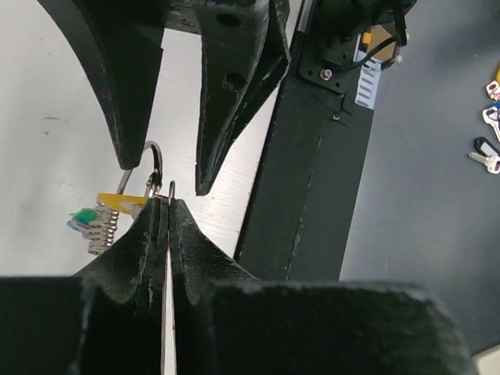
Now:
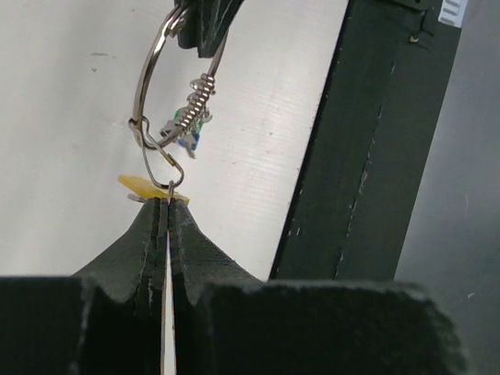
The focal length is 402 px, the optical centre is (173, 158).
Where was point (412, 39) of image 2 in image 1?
[335, 117]
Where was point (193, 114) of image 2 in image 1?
moved
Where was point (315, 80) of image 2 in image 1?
[252, 150]
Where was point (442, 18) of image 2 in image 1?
[358, 101]
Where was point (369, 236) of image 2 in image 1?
hidden
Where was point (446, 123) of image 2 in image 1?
[366, 191]
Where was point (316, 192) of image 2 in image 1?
[255, 254]
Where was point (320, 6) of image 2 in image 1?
hidden
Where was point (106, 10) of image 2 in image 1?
[62, 78]
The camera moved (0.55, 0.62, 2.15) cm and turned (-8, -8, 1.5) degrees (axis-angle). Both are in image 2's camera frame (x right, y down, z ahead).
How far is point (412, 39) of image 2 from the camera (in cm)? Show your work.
Match in image 1: (335, 117)
Lens distortion: small
Corrected for the turn = (335, 117) rotated by (8, 8, -1.5) degrees = (408, 48)
Parallax in y = 48 − 39 = 9 px, too small to triangulate
Estimated depth ≈ 43.3 cm
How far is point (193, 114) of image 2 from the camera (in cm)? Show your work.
Match in image 1: it moved, so can't triangulate
Estimated depth ≈ 23.7 cm
